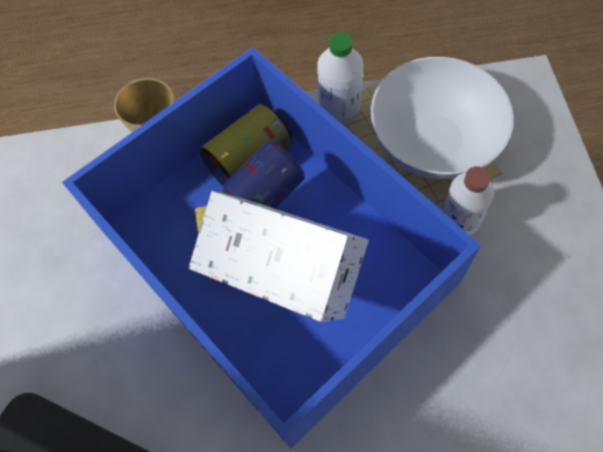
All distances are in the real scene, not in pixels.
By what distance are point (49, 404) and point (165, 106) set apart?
0.428 metres

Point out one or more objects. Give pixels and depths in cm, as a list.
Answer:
- bowl (442,116): 90.2 cm
- can (244,142): 81.6 cm
- box (279,257): 64.1 cm
- bottle (469,199): 74.6 cm

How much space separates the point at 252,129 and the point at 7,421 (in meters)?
0.462

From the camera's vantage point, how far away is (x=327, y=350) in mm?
765

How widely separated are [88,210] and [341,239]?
0.314 m

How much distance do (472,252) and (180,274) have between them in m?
0.377

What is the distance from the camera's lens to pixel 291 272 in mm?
634

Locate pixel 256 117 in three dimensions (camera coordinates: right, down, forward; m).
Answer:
(-0.060, -0.145, 0.830)

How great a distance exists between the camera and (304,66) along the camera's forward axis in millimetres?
1963

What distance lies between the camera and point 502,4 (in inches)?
80.22

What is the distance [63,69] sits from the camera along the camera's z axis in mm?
2004

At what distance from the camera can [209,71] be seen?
1.972m

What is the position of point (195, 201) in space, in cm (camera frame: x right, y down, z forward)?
(-14.6, -3.4, 86.4)

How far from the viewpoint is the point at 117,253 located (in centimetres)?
83.9

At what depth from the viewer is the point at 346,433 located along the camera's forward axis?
0.724m
